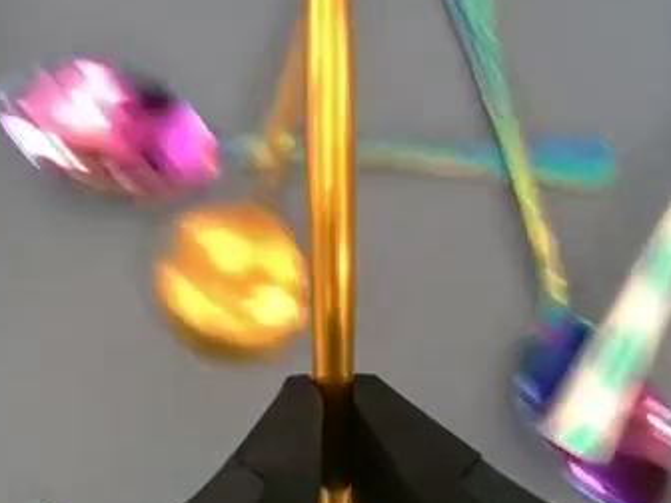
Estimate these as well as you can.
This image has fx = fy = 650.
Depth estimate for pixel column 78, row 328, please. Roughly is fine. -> About 0.21 m from the camera.
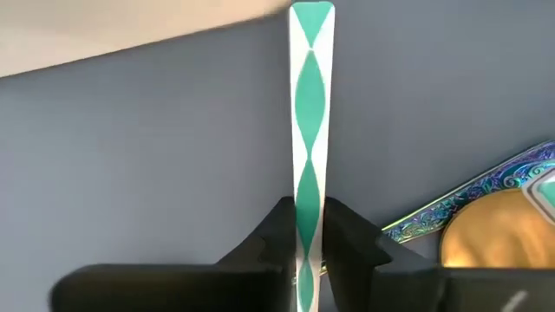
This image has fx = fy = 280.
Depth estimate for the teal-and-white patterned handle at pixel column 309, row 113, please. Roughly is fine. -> About 0.09 m from the camera.
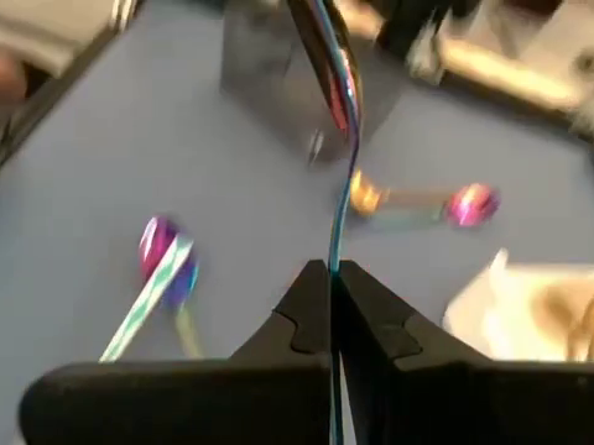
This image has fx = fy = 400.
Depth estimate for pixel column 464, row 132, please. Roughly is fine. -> About 0.60 m from the camera.
